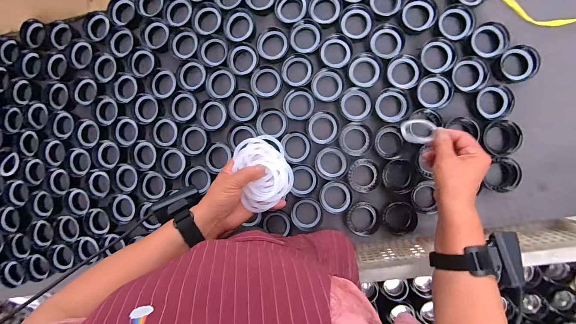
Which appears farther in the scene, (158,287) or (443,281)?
(443,281)

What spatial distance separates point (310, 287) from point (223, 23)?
56.8 centimetres

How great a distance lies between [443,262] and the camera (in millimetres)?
395

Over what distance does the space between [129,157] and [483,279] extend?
2.347 feet

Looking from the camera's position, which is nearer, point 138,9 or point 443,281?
point 443,281

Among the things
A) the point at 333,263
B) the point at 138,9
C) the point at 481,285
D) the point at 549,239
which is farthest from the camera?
the point at 138,9

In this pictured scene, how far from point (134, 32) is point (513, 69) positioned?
83.6 centimetres

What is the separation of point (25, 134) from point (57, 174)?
14.9 centimetres

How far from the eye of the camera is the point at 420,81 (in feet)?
1.794

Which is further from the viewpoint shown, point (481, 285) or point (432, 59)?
point (432, 59)

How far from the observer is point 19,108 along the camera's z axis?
707 millimetres

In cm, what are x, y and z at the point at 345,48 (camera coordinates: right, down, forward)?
(11.9, -23.8, 56.8)

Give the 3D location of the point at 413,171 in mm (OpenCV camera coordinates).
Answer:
(262, 19, 570)

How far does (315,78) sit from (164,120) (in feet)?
1.159

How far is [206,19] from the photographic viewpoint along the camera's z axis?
617 millimetres

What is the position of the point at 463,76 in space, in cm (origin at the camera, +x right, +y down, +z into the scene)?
(36.5, -17.8, 56.6)

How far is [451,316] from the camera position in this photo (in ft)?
1.147

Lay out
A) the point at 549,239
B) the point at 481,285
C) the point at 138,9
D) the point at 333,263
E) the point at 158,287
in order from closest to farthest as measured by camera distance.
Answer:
the point at 158,287
the point at 481,285
the point at 333,263
the point at 549,239
the point at 138,9

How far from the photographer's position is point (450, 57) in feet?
1.792

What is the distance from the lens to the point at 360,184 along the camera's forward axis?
1.900 ft

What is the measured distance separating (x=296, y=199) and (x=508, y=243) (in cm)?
35.4

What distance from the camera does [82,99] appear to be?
0.679m

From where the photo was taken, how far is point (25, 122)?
0.717m
